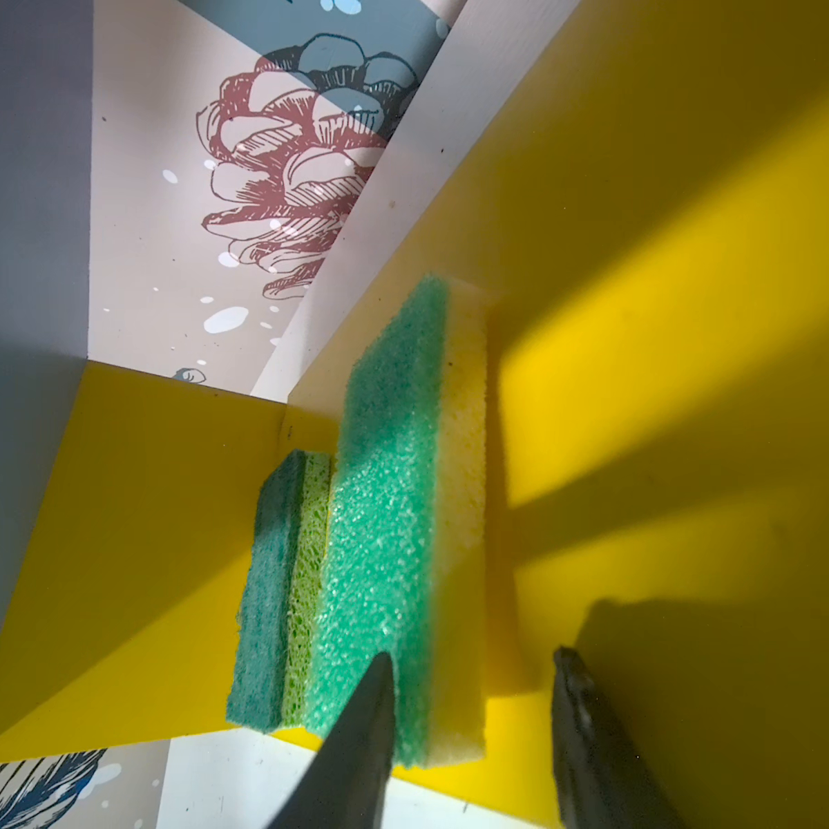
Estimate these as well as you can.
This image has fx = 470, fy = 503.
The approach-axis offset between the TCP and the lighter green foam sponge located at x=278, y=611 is 8.6 centimetres.
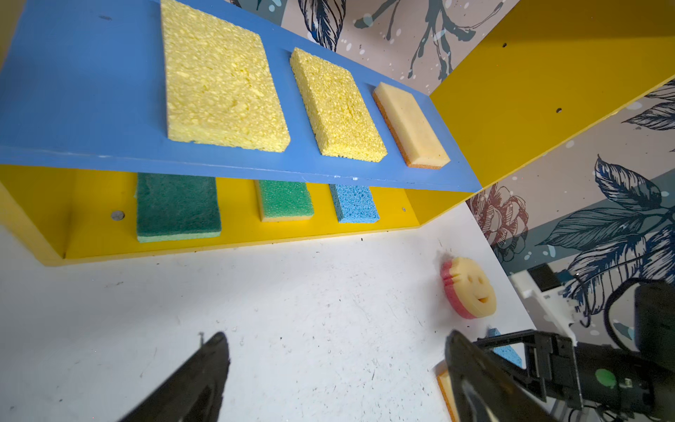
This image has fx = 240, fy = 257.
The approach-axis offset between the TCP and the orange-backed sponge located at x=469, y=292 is 25.3 centimetres.
